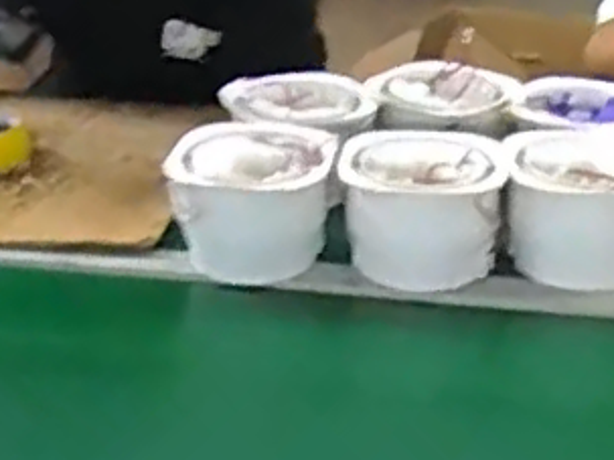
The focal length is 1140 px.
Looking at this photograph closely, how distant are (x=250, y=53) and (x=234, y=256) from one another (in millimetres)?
464

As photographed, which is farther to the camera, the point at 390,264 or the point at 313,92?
the point at 313,92

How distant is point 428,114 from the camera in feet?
3.668

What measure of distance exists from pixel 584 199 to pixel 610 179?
28 millimetres

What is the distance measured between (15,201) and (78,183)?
0.255ft

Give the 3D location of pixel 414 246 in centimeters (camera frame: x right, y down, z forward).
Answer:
(9.1, 1.3, 96.4)

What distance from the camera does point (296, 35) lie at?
141.9 centimetres

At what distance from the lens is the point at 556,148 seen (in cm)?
101.4

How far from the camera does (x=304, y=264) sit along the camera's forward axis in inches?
39.74

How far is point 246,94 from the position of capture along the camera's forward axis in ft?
3.800

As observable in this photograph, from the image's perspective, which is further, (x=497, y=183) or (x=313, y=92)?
(x=313, y=92)

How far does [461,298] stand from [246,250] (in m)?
0.189

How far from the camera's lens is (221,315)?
96.2cm

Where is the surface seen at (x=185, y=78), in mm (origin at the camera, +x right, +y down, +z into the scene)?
(-147, -184, 1367)

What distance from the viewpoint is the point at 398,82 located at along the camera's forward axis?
1.165 meters

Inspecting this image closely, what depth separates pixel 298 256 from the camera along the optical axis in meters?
1.005

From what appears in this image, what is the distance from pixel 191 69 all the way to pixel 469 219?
1.744 ft

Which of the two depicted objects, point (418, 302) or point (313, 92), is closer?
point (418, 302)

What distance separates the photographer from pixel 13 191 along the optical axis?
43.96 inches

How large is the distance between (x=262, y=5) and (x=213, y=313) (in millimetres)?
516

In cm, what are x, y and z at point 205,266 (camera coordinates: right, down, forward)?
(-8.8, 3.1, 99.0)
